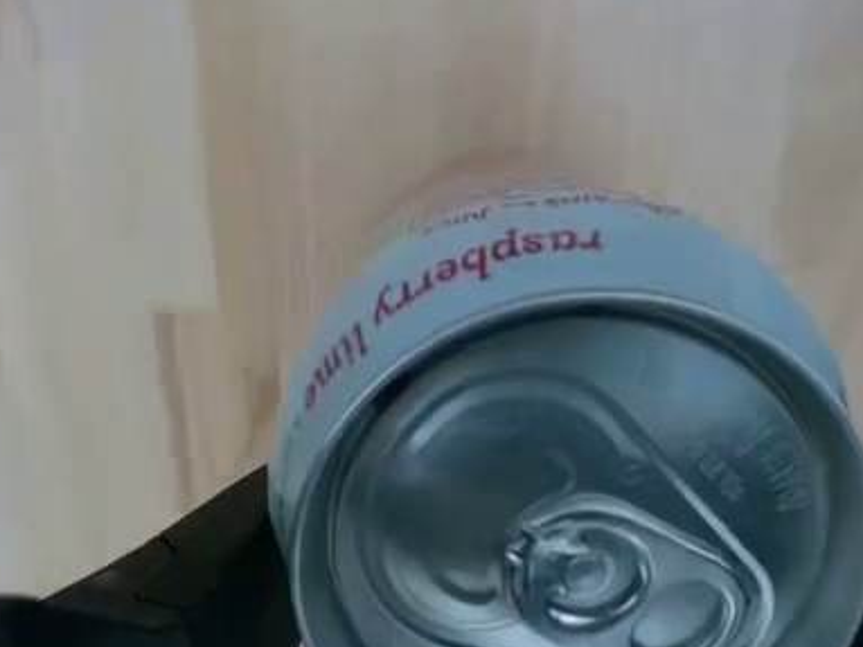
Query: Give me the fingertip distance to the raspberry can located at (571, 515). [m]
Result: 0.034
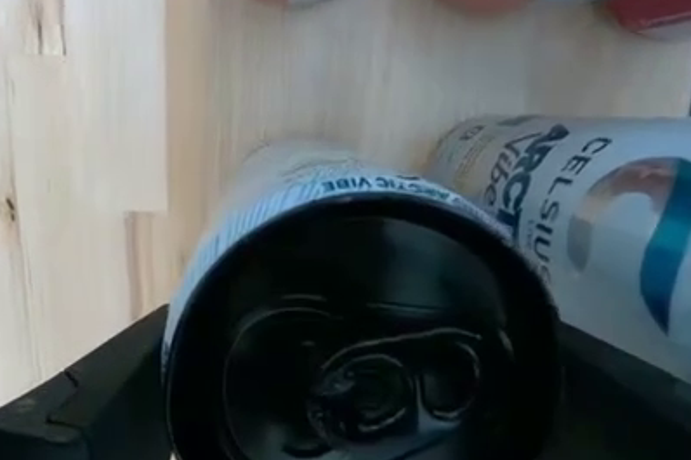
Query: Give me the fingertip distance to the tall pale can located at (360, 368). [m]
Result: 0.028
